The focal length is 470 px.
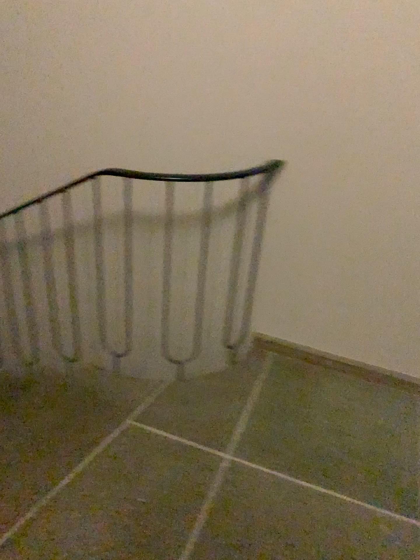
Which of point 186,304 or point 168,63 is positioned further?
point 186,304

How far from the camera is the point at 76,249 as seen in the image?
2445 mm

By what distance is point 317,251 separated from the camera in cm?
199

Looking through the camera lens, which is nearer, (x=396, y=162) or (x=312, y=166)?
(x=396, y=162)

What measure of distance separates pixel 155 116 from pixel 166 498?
58.2 inches

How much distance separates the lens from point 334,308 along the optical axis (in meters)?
2.08

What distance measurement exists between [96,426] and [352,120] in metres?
1.49

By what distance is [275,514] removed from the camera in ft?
4.92

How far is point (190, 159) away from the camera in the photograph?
201cm

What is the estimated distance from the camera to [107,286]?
8.13 feet

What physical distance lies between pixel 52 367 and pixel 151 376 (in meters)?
0.57

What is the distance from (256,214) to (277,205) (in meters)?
0.11

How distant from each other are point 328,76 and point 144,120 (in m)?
0.78

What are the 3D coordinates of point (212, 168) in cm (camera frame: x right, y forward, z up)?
(1, 199, 45)

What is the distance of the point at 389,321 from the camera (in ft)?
6.58

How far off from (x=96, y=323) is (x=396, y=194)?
66.4 inches

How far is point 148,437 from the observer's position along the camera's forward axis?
1740 millimetres

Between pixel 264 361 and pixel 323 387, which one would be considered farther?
pixel 264 361

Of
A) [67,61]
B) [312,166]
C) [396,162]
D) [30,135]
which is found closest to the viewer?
[396,162]

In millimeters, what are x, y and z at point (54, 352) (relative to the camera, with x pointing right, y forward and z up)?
(-914, 2760, -463)

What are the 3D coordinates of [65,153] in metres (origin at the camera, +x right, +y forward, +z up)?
(-0.68, 2.22, 0.57)

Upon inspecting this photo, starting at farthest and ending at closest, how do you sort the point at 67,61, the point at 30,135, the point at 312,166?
the point at 30,135
the point at 67,61
the point at 312,166

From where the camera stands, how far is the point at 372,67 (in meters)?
1.62
